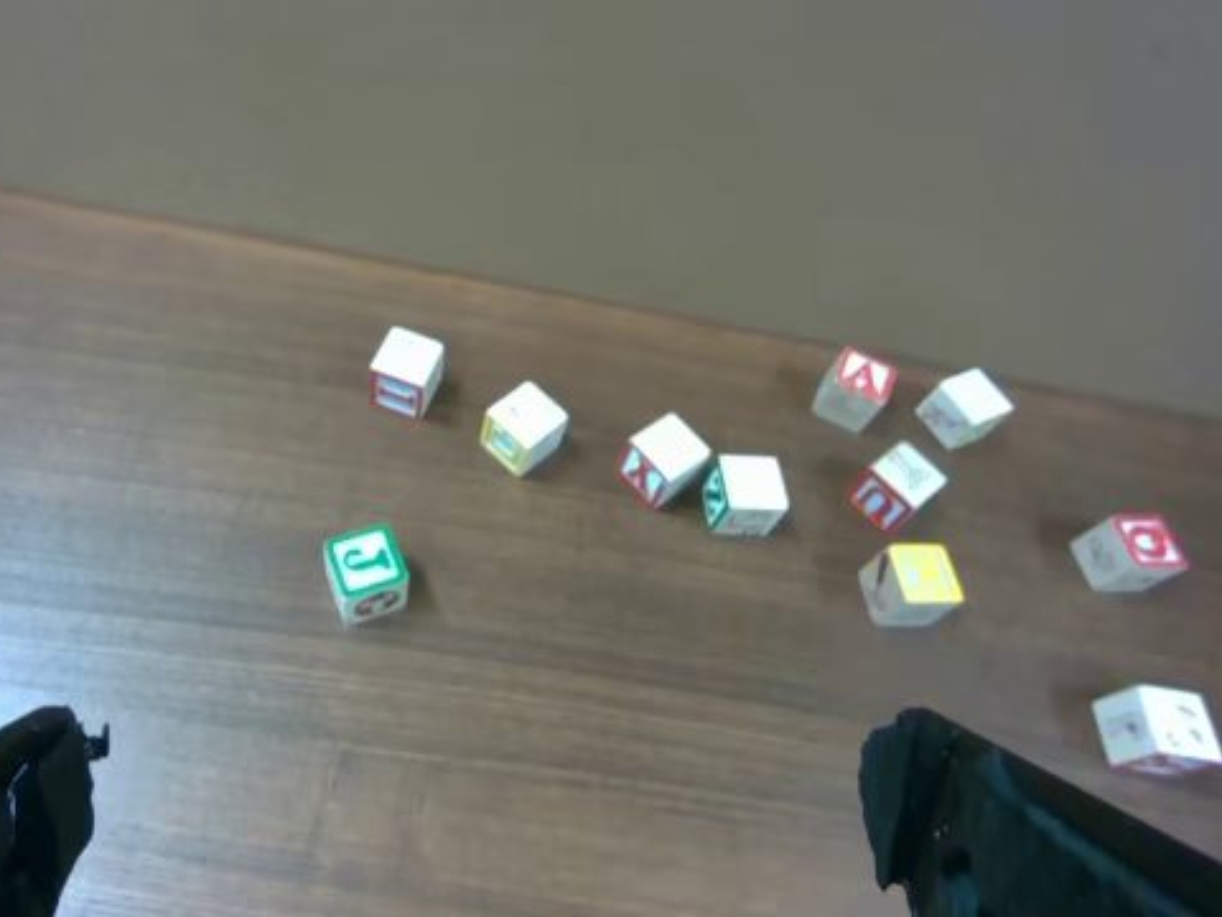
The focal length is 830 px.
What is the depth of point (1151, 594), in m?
0.430
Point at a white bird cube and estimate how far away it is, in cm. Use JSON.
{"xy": [1157, 727], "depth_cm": 35.7}
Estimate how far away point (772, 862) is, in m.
0.337
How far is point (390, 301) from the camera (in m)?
0.481
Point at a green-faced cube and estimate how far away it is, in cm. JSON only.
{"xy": [370, 576], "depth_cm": 35.4}
